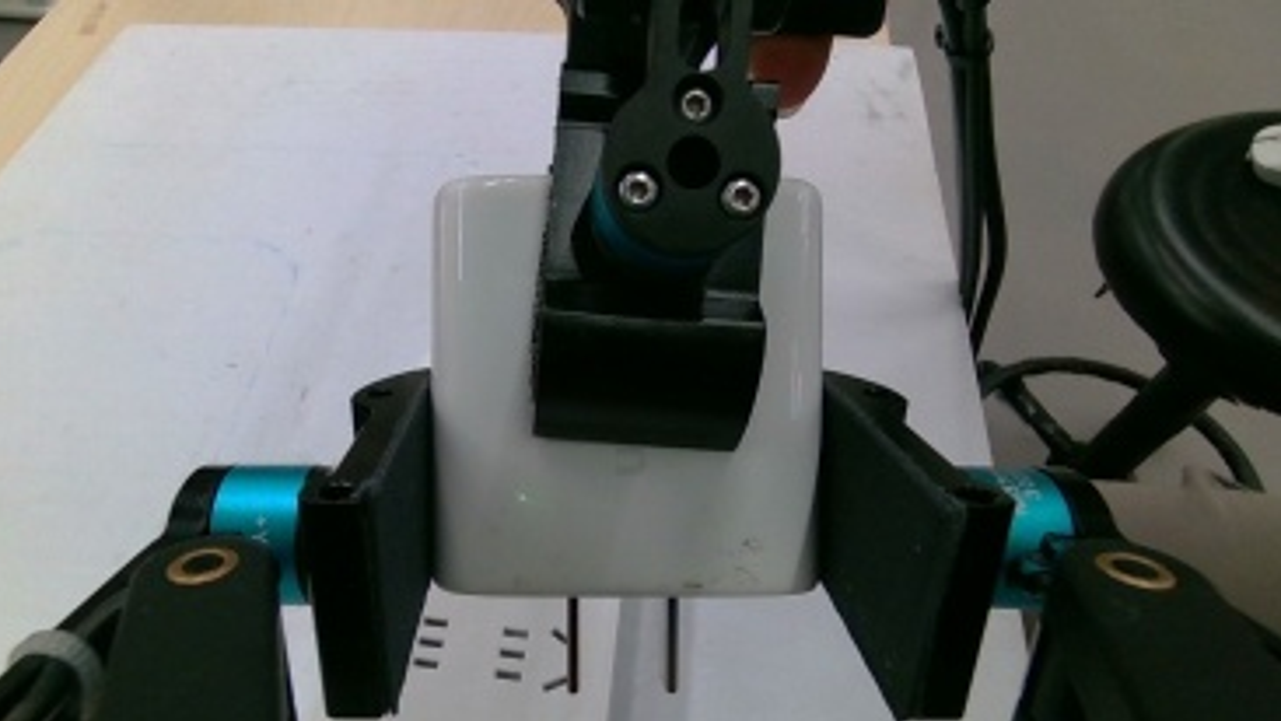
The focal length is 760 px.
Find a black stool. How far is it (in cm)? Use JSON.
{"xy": [1195, 222], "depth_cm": 57.0}
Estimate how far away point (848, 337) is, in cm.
32.0
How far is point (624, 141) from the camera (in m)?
0.071
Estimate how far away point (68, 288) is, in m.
0.365
